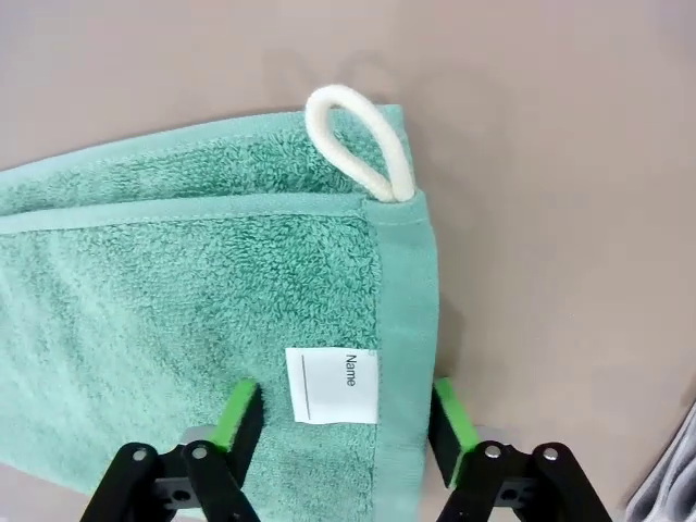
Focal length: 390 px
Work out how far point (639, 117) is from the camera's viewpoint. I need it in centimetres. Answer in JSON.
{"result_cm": 10.2}
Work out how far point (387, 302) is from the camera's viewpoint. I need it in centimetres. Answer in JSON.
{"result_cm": 11.7}
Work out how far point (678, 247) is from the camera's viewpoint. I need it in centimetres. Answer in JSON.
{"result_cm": 11.9}
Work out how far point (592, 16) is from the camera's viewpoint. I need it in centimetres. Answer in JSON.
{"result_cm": 9.1}
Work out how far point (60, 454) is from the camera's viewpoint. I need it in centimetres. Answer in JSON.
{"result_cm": 15.1}
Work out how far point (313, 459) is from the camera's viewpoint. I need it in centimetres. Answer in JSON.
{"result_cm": 13.6}
